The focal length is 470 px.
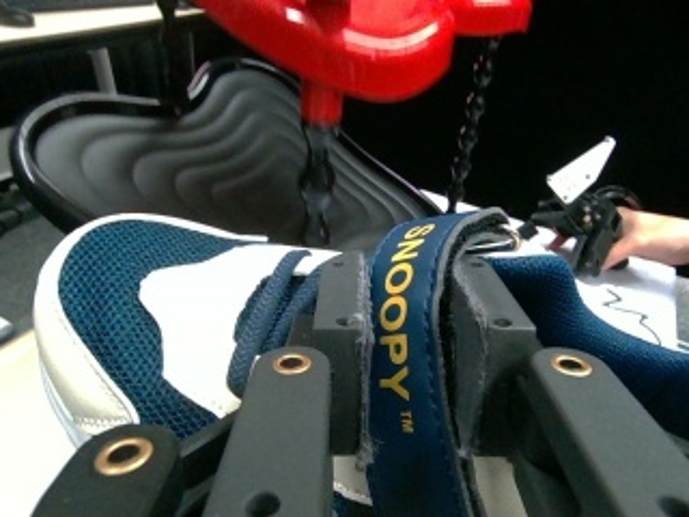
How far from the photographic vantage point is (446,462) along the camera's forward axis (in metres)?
0.08

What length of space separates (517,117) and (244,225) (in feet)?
4.25

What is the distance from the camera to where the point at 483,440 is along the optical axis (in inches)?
3.21

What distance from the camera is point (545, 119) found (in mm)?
1382

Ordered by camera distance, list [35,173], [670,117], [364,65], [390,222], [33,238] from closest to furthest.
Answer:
[364,65] → [35,173] → [390,222] → [670,117] → [33,238]

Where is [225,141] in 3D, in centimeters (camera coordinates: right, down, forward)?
(-10.3, -10.1, 40.7)

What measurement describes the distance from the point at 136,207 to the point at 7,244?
6.049ft

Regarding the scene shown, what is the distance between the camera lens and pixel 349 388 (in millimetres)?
81

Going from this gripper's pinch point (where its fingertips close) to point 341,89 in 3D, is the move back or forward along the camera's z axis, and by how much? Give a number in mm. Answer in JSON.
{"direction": "forward", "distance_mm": 55}

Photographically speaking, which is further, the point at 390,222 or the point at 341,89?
the point at 390,222

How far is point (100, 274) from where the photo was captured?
5.34 inches

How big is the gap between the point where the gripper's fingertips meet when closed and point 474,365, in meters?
0.04

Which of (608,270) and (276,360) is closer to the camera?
(276,360)

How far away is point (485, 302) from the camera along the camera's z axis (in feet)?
0.28

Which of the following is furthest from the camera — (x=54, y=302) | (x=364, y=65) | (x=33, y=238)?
(x=33, y=238)

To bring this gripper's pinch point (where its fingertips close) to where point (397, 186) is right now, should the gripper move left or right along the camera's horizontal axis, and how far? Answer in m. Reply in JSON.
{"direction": "right", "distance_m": 0.041}

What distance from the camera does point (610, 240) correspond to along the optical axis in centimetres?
52.3

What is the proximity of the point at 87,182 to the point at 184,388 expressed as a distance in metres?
0.25

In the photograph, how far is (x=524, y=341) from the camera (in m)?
0.08

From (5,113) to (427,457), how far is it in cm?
211.3

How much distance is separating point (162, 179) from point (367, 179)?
0.20 meters

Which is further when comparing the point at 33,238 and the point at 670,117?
the point at 33,238

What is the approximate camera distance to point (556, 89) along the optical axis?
4.348 ft

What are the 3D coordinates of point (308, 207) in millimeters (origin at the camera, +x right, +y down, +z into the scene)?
(-15, -22, 208)

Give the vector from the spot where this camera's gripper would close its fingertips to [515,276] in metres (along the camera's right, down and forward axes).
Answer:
(0.036, -0.002, 0.020)

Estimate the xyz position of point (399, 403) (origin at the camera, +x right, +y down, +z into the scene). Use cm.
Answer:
(1.0, 2.7, 8.6)

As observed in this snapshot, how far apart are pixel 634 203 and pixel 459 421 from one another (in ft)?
1.87
